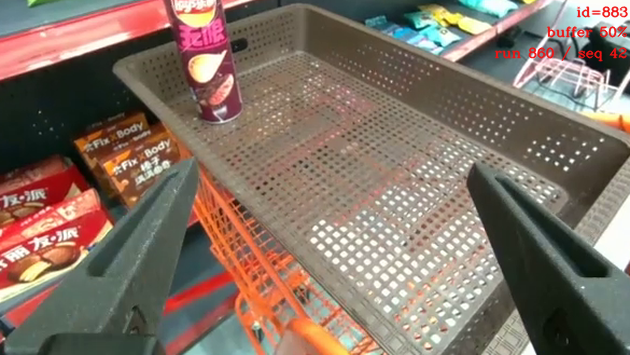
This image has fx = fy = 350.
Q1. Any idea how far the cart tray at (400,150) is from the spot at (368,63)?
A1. 17.7 centimeters

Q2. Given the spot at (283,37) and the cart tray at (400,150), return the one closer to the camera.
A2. the cart tray at (400,150)

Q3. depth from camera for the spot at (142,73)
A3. 50.3 centimeters

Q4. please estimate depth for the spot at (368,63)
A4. 58.3 centimeters

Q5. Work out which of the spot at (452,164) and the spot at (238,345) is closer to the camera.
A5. the spot at (452,164)

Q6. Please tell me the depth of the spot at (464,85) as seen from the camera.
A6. 48.4 centimeters

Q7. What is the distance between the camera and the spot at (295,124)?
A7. 53.0 centimeters

